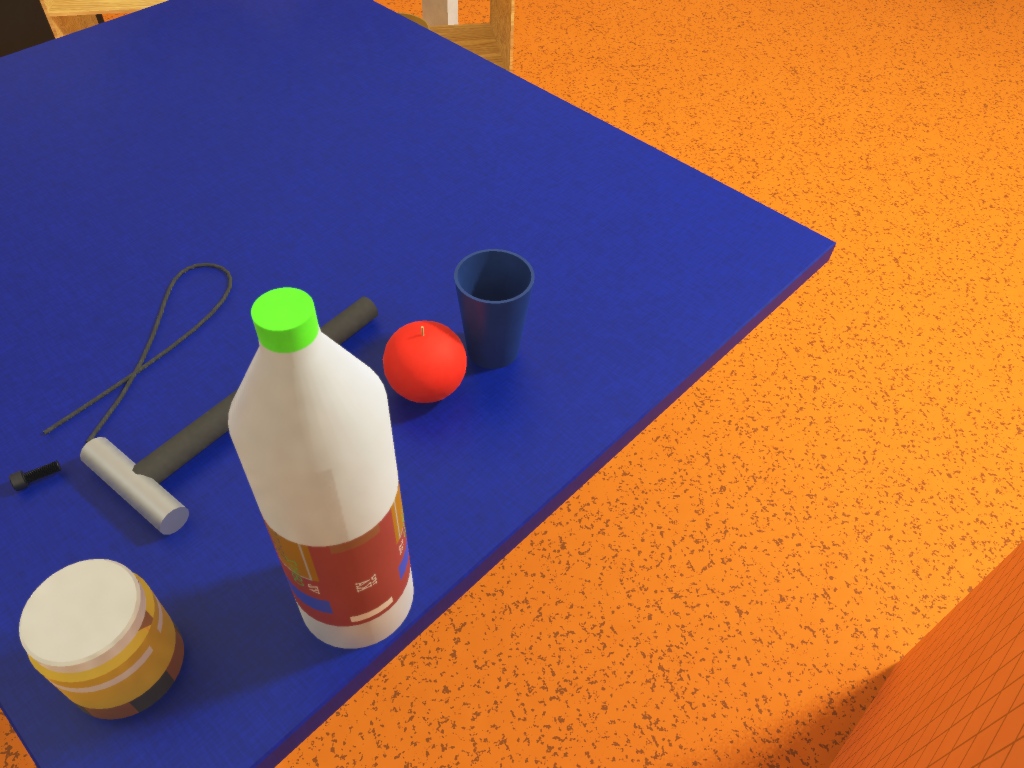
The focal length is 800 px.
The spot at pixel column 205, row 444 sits 70 cm from the camera.
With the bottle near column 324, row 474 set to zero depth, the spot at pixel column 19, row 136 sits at 59 cm.
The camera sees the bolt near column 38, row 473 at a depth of 68 cm.
